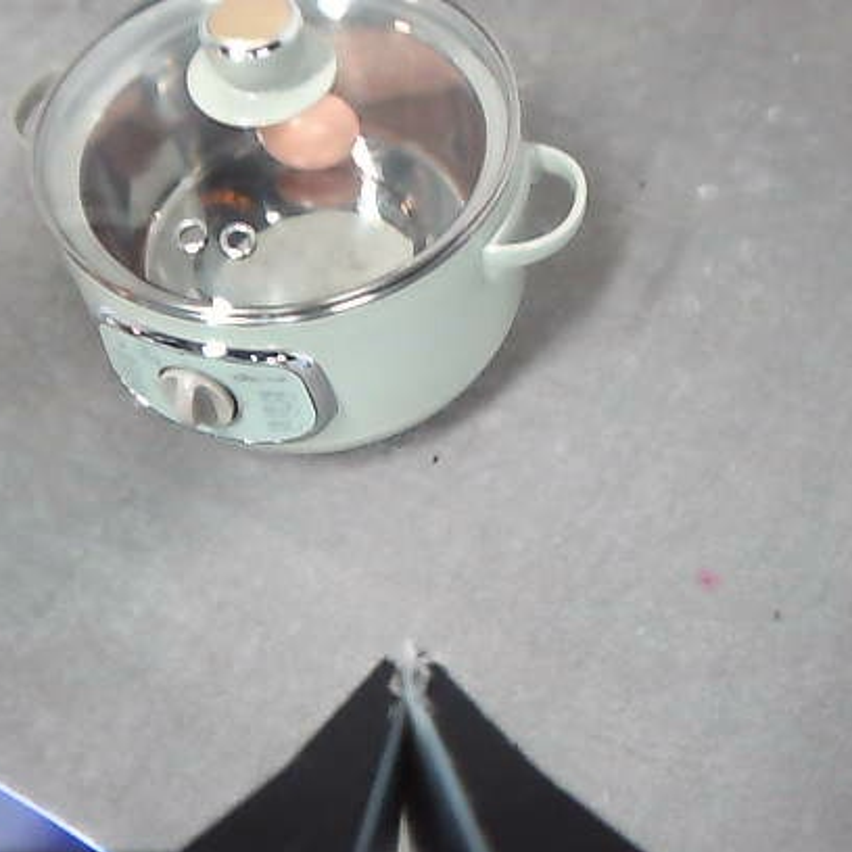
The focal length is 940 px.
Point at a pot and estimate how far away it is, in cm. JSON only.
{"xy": [297, 314], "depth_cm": 41.2}
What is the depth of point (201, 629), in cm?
49.1
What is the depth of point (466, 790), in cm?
9.2
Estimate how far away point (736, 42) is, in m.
0.65
